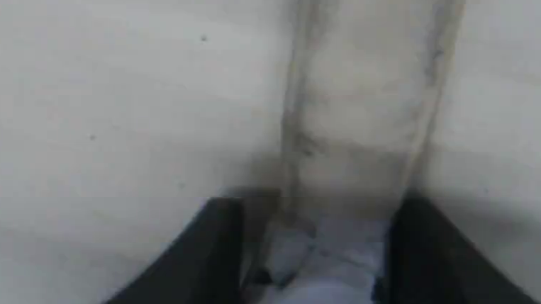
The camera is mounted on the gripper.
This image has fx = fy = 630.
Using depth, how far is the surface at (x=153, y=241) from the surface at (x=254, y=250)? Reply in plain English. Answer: The surface at (x=153, y=241) and the surface at (x=254, y=250) sit about 21 millimetres from each other.
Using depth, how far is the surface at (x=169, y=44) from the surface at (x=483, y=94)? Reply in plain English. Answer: The surface at (x=169, y=44) and the surface at (x=483, y=94) sit about 57 millimetres from each other.
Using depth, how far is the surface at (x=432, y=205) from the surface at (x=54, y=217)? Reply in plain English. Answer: The surface at (x=432, y=205) and the surface at (x=54, y=217) sit about 74 millimetres from each other.
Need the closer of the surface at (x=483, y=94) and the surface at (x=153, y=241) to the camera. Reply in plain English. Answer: Between the surface at (x=483, y=94) and the surface at (x=153, y=241), the one closer to the camera is the surface at (x=483, y=94).
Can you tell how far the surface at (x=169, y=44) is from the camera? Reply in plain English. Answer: The camera sees the surface at (x=169, y=44) at a depth of 115 millimetres.
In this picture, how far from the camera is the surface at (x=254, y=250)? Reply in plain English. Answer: The distance between the lens and the surface at (x=254, y=250) is 125 millimetres.
